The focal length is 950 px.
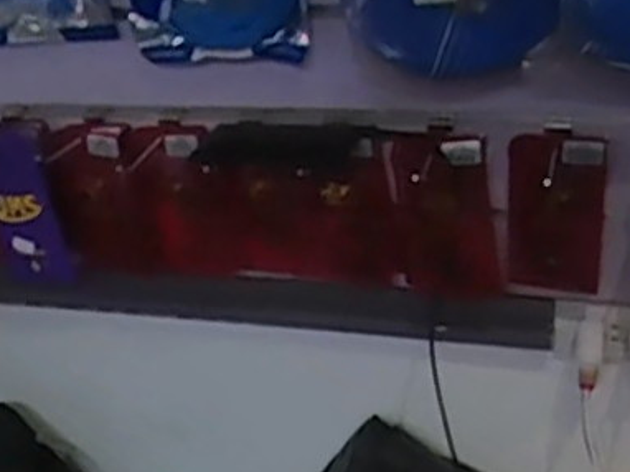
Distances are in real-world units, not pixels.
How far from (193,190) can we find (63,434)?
0.532m

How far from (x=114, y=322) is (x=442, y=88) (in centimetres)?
56.5

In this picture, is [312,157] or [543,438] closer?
[312,157]

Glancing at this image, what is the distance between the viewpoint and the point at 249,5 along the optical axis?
2.912 ft

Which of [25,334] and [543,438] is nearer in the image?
[543,438]

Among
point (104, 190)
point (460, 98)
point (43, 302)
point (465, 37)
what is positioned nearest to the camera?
point (465, 37)

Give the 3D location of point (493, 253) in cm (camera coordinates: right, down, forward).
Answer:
(17.5, 1.7, 91.5)

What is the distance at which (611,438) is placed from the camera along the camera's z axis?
1.022 m

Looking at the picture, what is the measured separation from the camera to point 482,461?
43.11 inches

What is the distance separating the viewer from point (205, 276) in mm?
1049

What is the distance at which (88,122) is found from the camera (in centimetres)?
102.0

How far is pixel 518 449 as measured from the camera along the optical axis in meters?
1.074

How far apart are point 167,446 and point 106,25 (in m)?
0.607

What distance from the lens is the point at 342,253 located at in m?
0.984

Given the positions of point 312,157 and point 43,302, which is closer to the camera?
point 312,157

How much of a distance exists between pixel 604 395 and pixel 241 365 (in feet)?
1.424

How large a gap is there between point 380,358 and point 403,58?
40.6 centimetres

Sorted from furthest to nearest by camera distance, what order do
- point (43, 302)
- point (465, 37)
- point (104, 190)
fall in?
point (43, 302) → point (104, 190) → point (465, 37)

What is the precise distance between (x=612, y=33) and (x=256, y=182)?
39.6 centimetres

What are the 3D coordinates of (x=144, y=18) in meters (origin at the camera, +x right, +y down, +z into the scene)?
(-0.166, -0.212, 0.930)

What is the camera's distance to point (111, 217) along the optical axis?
1032mm

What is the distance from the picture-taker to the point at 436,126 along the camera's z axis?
903mm

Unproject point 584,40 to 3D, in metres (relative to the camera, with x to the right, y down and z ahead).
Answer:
(0.215, -0.156, 0.736)
